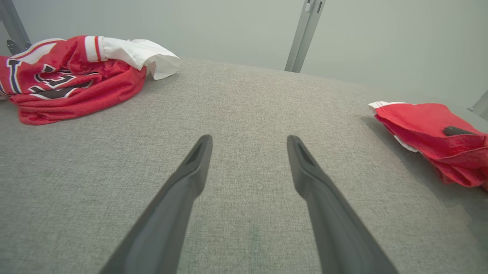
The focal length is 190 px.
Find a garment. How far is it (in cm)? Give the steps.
Position in the image: (73, 76)
Endpoints: (80, 36), (97, 110)
Size in the image = √((97 − 80)² + (110 − 36)²) = 76 px
Actual size ≈ 8.5 cm
Depth = focal length × actual size ÷ size in the image = 190 × 8.5 ÷ 76 = 21.2 cm
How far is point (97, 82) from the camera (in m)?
0.22
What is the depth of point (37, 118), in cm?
18.7
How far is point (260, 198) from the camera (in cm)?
16.6
